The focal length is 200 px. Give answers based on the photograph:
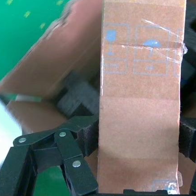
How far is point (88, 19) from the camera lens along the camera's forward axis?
1.183 ft

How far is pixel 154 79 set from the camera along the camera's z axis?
0.12m

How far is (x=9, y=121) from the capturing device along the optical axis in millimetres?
538

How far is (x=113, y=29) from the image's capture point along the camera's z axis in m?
0.12

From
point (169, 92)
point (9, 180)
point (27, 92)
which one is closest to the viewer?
point (9, 180)

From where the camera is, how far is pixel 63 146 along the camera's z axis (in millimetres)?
100

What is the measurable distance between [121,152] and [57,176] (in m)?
0.42

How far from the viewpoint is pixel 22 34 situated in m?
0.53

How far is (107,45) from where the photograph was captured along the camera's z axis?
0.12 metres

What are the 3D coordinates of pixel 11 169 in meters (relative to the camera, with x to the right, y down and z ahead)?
(-0.037, 0.030, 0.088)

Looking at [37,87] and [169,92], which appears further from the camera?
[37,87]

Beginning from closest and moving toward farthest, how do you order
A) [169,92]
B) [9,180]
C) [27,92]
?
[9,180] → [169,92] → [27,92]

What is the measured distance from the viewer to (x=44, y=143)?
110mm

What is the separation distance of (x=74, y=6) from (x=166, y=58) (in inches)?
9.56

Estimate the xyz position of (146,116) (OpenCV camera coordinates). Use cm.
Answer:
(3.0, 1.2, 12.0)

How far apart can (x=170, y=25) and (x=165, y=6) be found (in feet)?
0.04

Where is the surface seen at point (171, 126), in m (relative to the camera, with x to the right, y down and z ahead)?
(0.047, 0.018, 0.118)

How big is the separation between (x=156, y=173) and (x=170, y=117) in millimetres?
37

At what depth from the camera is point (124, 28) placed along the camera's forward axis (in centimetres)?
11.9

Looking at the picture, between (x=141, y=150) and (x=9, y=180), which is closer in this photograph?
(x=9, y=180)

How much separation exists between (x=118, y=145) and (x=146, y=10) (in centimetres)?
8.5

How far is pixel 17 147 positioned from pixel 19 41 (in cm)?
48.8
